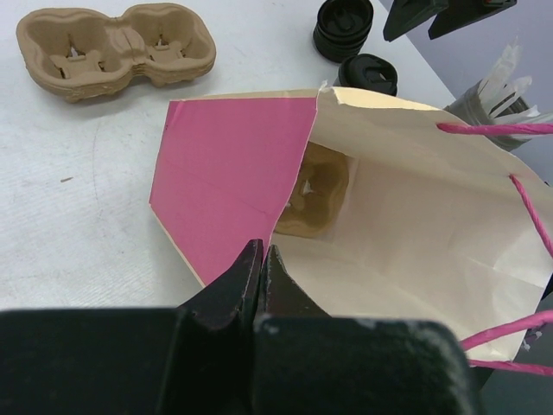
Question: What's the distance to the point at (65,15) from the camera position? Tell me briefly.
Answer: It's roughly 38 cm from the lens.

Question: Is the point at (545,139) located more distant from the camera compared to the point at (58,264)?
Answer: yes

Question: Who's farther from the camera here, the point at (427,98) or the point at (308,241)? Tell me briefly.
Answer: The farther one is the point at (427,98).

